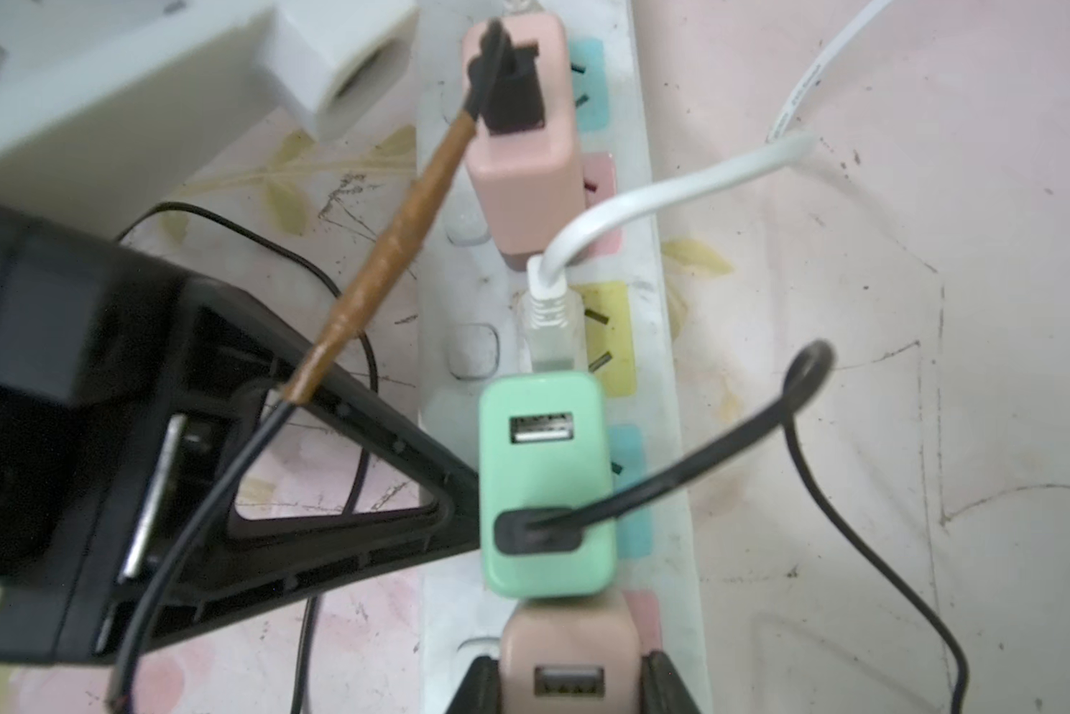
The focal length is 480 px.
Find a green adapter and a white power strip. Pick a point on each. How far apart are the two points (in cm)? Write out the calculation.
Green adapter: at (545, 438), depth ≈ 9.0 cm
White power strip: at (468, 285), depth ≈ 15.4 cm
Gap across the image ≈ 5.0 cm
Depth gap = 15.4 - 9.0 = 6.4 cm
Distance = √(gap across the image² + depth gap²) = √(5.0² + 6.4²) = 8.1 cm
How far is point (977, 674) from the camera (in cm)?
14.6
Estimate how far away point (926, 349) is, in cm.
16.6
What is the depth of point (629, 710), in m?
0.073
